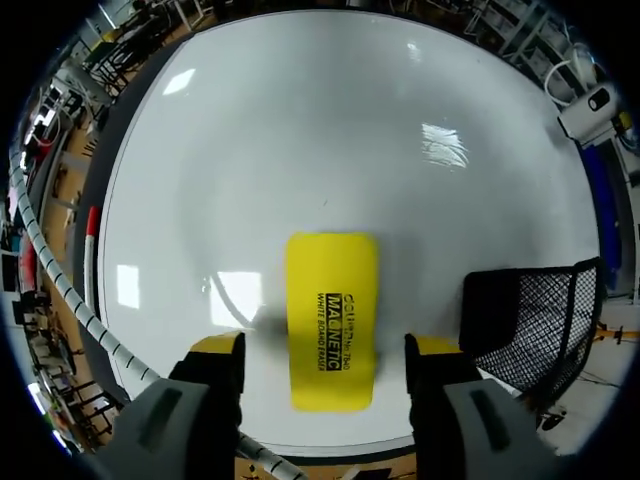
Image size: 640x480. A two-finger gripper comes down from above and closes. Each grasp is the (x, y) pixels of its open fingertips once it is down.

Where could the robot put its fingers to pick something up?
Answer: [[274, 323], [384, 323]]

